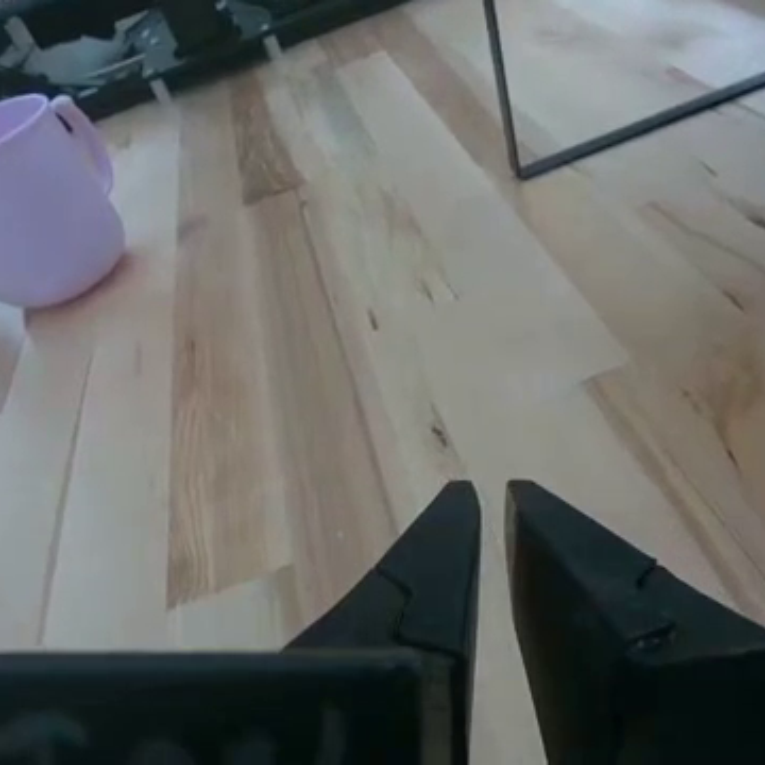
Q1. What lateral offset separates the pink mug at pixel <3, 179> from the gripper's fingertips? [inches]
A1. left 8.5

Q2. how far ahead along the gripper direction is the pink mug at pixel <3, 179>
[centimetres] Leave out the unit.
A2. 25.2

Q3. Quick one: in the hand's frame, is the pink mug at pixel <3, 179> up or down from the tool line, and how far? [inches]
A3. up 1.3

